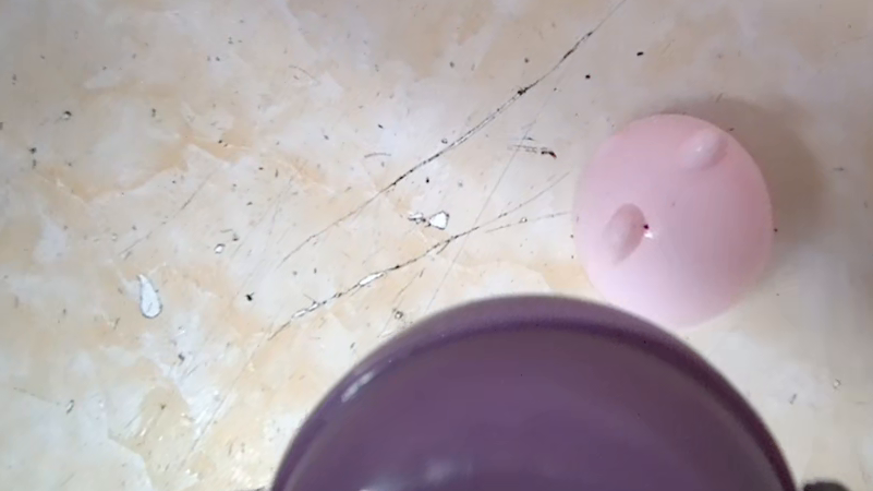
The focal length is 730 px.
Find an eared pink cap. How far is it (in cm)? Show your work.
Position in the image: (674, 222)
Endpoints: (588, 274), (757, 165)
Apparent span = sqrt((757 - 588)^2 + (274 - 165)^2) = 201 px
True span: about 6.2 cm
Distance from the camera = focal length * true span / apparent span = 730 * 6.2 / 201 = 22.5 cm
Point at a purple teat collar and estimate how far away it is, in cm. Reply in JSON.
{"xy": [526, 402], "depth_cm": 7.7}
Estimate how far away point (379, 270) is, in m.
0.279
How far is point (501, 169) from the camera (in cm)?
28.2
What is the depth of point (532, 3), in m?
0.295
